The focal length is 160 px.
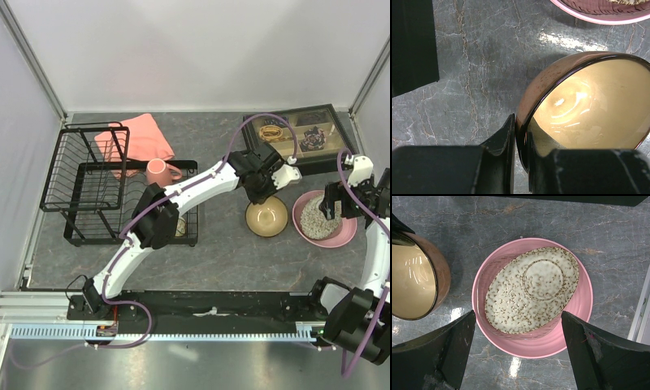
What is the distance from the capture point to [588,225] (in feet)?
0.913

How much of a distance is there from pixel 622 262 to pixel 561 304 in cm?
14.1

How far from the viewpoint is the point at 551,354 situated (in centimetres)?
26.0

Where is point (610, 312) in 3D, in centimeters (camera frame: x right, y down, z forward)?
(16.2, 3.5, 28.2)

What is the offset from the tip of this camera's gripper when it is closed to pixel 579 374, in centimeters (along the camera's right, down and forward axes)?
(4.2, 3.5, -4.2)

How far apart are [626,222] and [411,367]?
349 millimetres

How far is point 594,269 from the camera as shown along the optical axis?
28.1 cm

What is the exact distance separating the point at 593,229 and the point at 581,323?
0.236 metres

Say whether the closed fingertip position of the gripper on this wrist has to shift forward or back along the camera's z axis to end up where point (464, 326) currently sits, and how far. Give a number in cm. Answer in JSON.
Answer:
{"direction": "back", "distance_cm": 3.0}

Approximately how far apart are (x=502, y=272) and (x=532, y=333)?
11.5cm

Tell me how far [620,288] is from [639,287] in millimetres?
34

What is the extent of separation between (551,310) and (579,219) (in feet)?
0.558

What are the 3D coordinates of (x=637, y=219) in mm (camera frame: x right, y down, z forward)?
(205, -129, 274)

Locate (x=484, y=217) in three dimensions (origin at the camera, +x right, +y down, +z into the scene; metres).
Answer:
(-0.065, -0.139, 0.286)

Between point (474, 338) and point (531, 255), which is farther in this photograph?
point (474, 338)

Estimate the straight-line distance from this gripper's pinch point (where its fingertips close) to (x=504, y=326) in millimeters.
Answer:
134

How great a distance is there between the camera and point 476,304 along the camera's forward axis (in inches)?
10.48

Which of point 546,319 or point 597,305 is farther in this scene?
point 597,305

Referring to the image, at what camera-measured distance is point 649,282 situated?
0.277 m

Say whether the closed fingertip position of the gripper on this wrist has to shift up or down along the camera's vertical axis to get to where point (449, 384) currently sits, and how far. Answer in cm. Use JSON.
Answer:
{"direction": "down", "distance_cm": 3.4}

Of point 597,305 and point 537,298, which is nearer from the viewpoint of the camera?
point 537,298

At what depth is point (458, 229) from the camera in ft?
0.949

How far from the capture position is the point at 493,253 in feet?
0.847

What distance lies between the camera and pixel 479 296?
270 millimetres

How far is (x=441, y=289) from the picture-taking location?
218mm
